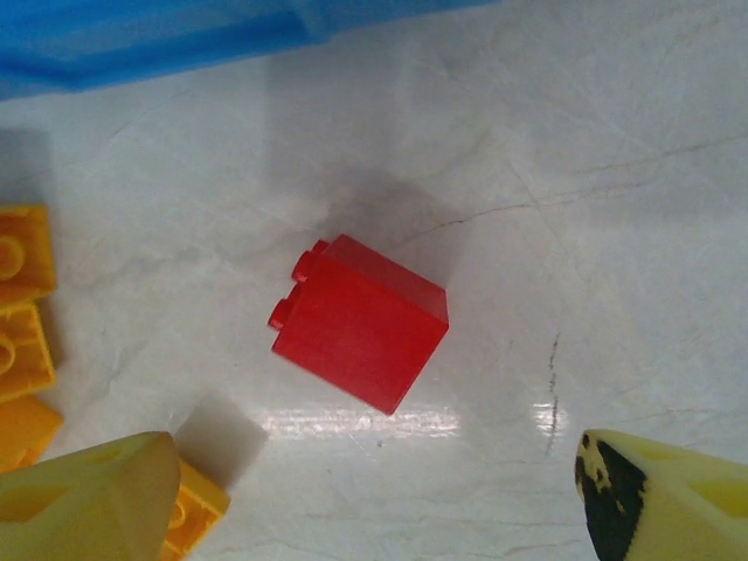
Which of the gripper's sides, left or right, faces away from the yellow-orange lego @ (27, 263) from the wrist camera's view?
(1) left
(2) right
(2)
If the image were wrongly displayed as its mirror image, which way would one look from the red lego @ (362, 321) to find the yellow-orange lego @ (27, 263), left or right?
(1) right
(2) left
(1)
